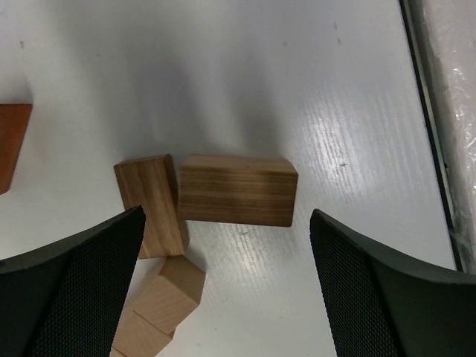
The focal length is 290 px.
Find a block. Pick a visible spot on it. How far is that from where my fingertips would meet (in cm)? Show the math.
Where the fingertips would meet: at (225, 215), depth ≈ 14.9 cm
Block: at (224, 189), depth ≈ 14.7 cm
Ahead = object depth - fingertip depth = 14.7 - 14.9 = -0.2 cm
Right of the fingertips ≈ 0.0 cm
Down from the fingertips ≈ -1.3 cm
Straight-line distance = √(ahead² + right² + down²) = √((-0.2)² + 0.0² + (-1.3)²) = 1.3 cm
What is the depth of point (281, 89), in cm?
16.0
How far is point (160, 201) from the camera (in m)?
0.165
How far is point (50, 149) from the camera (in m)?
0.173
